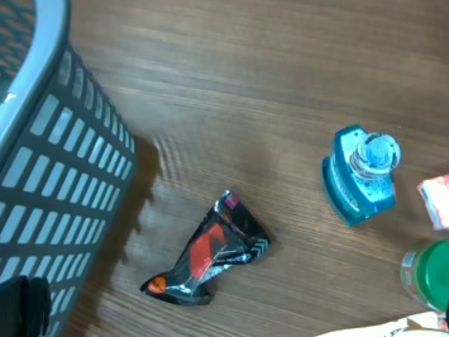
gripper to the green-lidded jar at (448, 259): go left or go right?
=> Right
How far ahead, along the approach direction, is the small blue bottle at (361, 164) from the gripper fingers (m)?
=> Approx. 0.193 metres
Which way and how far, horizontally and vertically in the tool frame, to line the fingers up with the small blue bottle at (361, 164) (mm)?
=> Right: 85 millimetres and down: 66 millimetres
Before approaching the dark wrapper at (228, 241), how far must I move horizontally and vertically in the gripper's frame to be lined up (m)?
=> Left: 0.018 metres and down: 0.208 metres
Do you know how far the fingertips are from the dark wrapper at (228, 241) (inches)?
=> Approx. 13.9 inches
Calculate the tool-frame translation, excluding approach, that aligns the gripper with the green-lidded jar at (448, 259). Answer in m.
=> Right: 0.178 metres and down: 0.168 metres
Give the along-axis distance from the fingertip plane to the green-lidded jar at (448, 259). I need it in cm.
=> Approx. 20.9 centimetres
